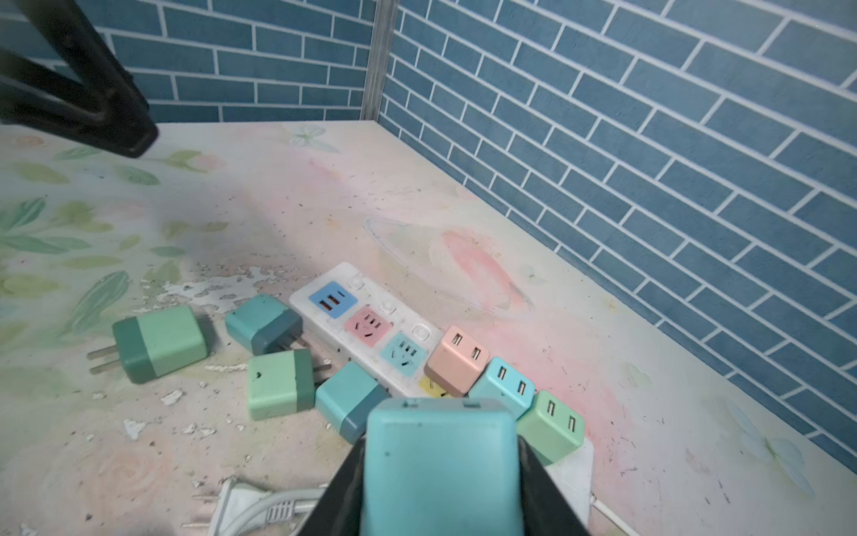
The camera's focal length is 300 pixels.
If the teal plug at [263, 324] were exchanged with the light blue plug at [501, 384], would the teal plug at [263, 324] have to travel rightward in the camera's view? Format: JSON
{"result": "yes"}

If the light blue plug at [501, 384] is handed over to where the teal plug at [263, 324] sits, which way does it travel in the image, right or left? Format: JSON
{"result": "left"}

